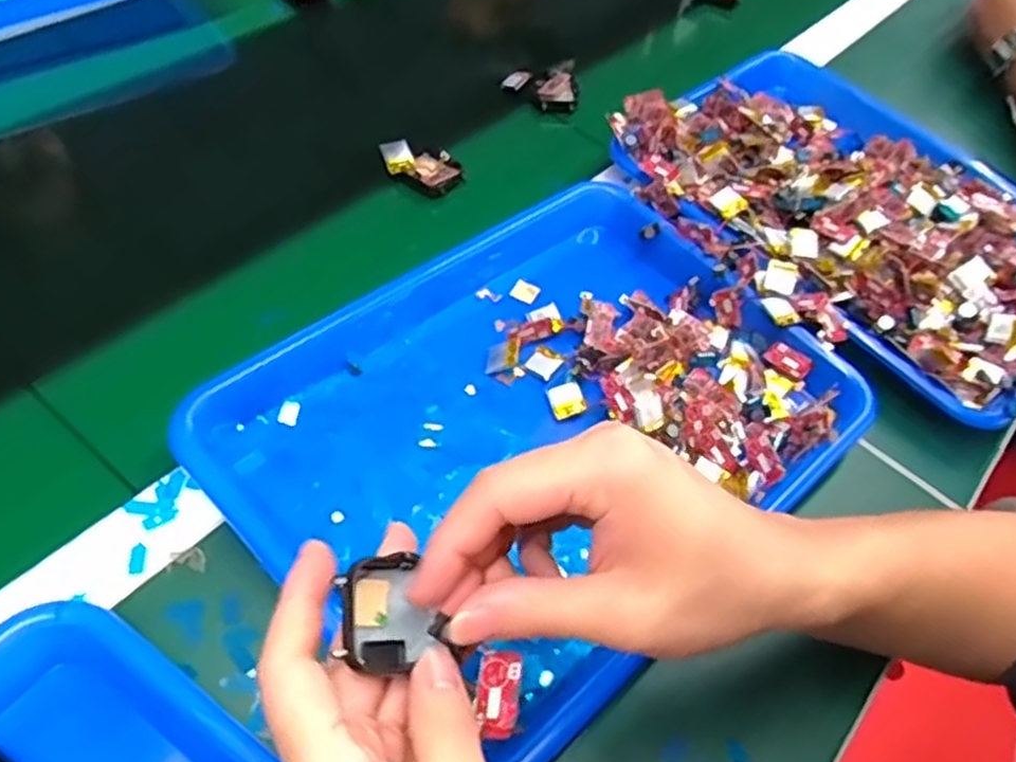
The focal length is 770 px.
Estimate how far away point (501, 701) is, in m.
0.264
